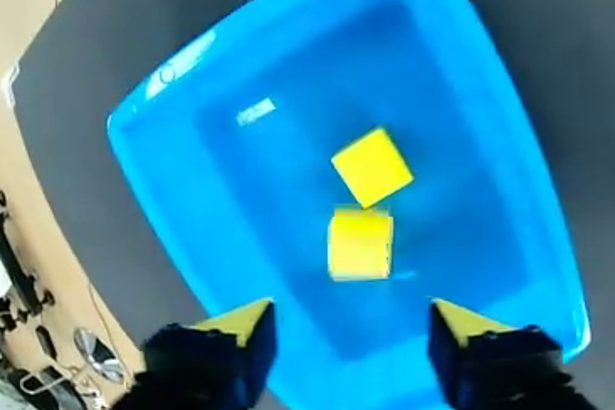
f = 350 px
(1) Image-space vertical direction needed to move the blue plastic bin near (365, 41) onto the yellow cube near (370, 163): up or down?
Solution: down
(2) Does the yellow cube near (370, 163) have a width above 80 mm? Reply YES or NO.
Solution: NO
